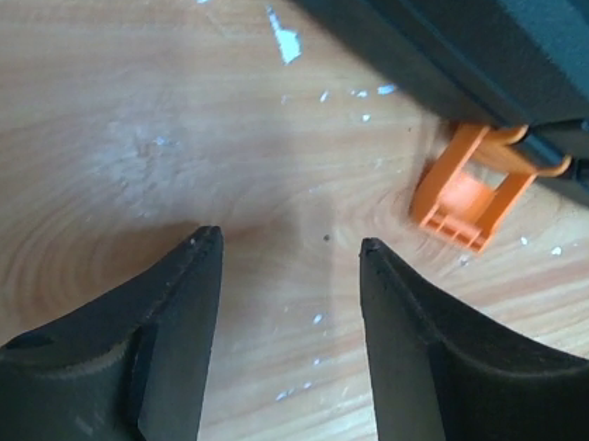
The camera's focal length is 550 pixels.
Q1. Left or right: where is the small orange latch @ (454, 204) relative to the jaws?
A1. The small orange latch @ (454, 204)? right.

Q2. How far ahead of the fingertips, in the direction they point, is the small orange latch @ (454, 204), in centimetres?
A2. Still 3.9cm.

